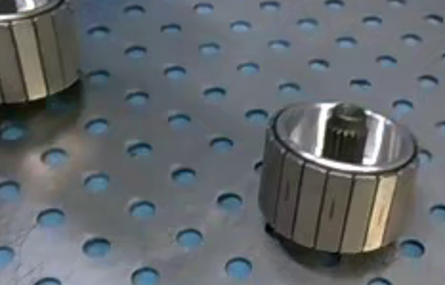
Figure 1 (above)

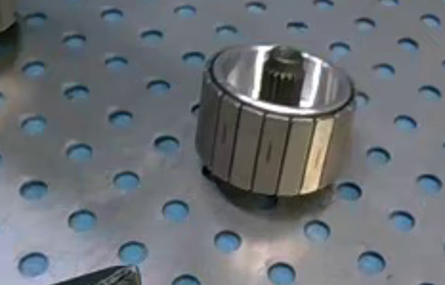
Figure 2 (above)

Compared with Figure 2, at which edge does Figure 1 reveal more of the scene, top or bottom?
top
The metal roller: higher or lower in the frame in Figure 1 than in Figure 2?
lower
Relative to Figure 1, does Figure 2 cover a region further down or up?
down
